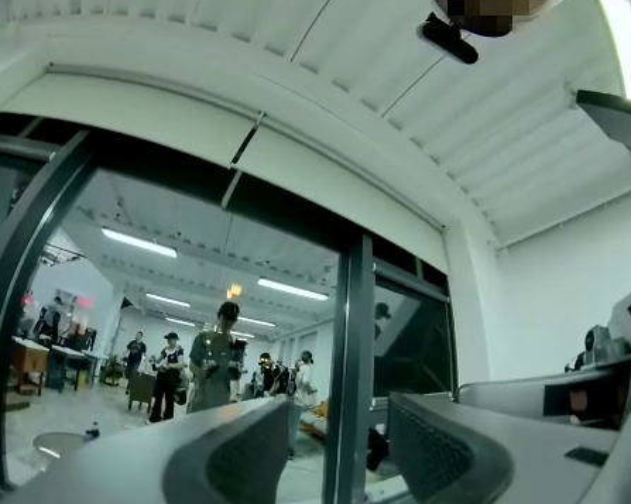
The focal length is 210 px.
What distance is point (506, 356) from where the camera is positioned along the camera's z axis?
3.922 ft

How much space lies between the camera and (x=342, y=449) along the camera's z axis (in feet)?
2.352

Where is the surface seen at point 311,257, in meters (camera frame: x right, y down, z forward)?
(-0.064, 0.081, 3.169)

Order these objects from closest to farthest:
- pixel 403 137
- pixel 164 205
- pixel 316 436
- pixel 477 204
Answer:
pixel 403 137, pixel 477 204, pixel 164 205, pixel 316 436

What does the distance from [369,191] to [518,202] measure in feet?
5.668

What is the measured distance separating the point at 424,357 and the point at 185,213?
117.79 inches

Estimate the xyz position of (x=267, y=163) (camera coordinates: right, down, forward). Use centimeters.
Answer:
(-25.0, -46.3, 109.1)

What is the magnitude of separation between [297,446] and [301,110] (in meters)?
4.211

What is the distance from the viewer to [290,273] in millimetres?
3663

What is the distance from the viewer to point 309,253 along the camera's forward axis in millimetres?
3072

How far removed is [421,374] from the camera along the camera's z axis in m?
1.093

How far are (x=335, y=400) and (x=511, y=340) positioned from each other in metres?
1.806

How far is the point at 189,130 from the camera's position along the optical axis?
96.1 centimetres

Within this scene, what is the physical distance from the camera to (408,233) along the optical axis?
1.458 metres

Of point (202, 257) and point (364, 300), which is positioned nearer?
point (364, 300)

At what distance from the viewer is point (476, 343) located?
1.146 metres

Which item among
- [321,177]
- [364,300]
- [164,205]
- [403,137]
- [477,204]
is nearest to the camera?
[364,300]

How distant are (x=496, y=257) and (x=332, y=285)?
2.718 meters

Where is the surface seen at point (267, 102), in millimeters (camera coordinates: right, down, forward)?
(-292, -890, 1167)

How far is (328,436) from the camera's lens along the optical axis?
2.698 ft

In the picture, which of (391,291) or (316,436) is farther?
(316,436)

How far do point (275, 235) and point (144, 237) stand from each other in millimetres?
2094

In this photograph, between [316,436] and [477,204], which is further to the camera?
[316,436]
